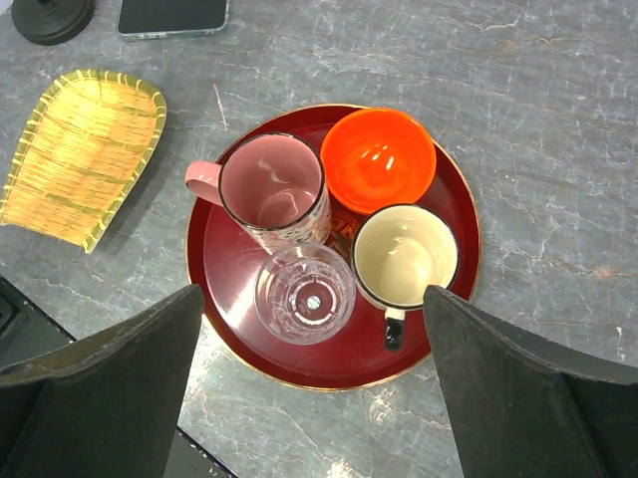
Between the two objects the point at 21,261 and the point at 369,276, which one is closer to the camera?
the point at 369,276

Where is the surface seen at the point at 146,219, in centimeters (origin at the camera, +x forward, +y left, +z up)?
(44.9, 19.8, 2.3)

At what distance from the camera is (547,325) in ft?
1.248

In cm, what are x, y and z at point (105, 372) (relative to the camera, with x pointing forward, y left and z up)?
(8.2, 4.5, -2.8)

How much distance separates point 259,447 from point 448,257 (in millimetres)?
255

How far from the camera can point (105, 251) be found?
444 mm

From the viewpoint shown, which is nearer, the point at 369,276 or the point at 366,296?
the point at 366,296

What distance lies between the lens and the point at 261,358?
1.280 feet

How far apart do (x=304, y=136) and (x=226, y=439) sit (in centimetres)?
33.3

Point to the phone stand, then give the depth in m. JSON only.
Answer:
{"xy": [50, 18], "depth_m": 0.521}

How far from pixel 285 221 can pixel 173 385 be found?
30.9 cm

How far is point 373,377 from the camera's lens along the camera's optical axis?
1.194 feet

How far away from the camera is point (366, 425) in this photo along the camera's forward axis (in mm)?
373

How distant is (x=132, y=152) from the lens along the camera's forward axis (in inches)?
18.07

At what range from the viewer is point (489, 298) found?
0.392m

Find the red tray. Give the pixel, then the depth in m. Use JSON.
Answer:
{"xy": [234, 329], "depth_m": 0.401}

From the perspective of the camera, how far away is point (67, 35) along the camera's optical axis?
1.717 ft

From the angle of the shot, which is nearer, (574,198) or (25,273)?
(574,198)

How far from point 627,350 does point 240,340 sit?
1.232 ft
